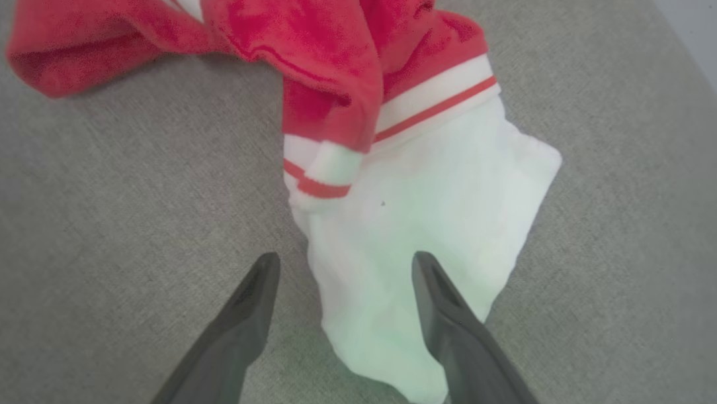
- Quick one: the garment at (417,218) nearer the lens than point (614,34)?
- Yep.
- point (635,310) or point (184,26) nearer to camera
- Point (184,26).
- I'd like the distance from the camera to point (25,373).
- About 12.6 centimetres.
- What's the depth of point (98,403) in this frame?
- About 13.1 centimetres.
